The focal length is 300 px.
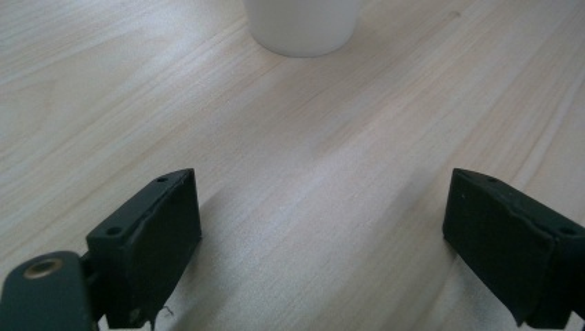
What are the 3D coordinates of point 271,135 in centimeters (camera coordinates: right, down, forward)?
(-0.9, -1.2, 12.2)

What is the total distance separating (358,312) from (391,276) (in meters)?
0.015

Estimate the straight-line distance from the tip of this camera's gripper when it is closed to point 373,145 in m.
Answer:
0.028

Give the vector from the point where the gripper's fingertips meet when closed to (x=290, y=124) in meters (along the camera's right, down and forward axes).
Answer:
(-0.011, -0.024, 0.011)

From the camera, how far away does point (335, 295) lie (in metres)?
0.091

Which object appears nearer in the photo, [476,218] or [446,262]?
[476,218]

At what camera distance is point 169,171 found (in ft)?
0.376

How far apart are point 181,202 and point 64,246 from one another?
58mm

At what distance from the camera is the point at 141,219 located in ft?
0.202

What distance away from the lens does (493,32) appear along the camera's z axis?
0.153 meters

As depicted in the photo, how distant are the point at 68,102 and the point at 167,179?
94 mm

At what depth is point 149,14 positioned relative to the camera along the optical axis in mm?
165

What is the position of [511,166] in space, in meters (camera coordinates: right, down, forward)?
(0.083, 0.000, 0.113)

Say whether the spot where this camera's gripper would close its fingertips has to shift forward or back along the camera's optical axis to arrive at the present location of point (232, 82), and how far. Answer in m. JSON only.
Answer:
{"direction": "forward", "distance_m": 0.024}

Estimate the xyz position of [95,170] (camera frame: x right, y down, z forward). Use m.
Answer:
(-0.077, 0.002, 0.116)

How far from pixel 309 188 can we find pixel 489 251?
0.057 metres

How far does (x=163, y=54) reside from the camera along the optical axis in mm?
148

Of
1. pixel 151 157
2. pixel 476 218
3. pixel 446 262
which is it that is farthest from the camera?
pixel 151 157

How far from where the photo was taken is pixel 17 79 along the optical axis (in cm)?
14.3

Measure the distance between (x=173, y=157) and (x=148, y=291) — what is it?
0.215ft

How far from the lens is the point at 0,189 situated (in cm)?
11.2

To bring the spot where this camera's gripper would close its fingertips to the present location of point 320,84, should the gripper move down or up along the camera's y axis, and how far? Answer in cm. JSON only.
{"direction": "up", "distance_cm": 4.4}

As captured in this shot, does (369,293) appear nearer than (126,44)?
Yes

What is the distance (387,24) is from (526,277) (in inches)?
5.41

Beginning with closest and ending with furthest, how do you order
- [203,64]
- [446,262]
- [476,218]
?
[476,218] → [446,262] → [203,64]

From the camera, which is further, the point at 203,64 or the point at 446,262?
the point at 203,64

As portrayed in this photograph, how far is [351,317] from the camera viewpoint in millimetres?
88
